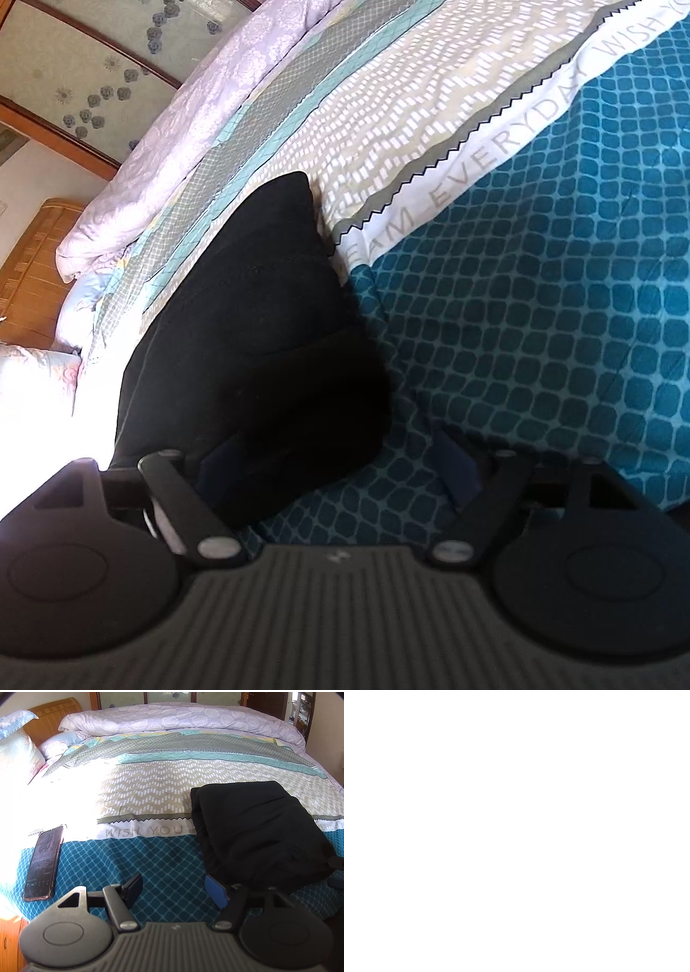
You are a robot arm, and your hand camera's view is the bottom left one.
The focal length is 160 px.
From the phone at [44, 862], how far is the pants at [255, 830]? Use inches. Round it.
roughly 13 in

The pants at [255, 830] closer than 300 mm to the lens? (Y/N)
Y

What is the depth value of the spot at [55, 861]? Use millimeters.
The camera is 213 mm from the spot at [55, 861].

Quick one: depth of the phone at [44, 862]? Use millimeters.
About 209 mm from the camera.

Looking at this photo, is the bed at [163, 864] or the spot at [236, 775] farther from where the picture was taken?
It would be the spot at [236, 775].

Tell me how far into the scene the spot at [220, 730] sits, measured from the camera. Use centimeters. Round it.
Roughly 80 cm from the viewpoint.

